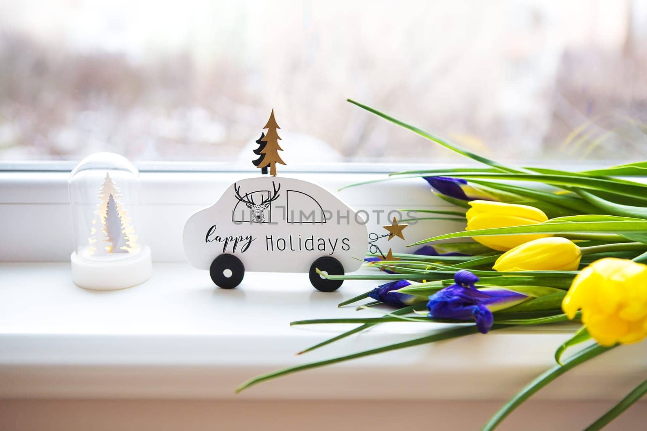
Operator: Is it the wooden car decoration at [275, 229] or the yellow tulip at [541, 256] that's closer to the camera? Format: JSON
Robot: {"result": "yellow tulip"}
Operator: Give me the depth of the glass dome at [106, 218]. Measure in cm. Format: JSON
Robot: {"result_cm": 53.1}
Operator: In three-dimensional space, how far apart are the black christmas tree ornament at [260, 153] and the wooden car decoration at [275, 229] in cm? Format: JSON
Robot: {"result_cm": 6.4}
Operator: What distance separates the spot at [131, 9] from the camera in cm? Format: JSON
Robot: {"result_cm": 57.4}
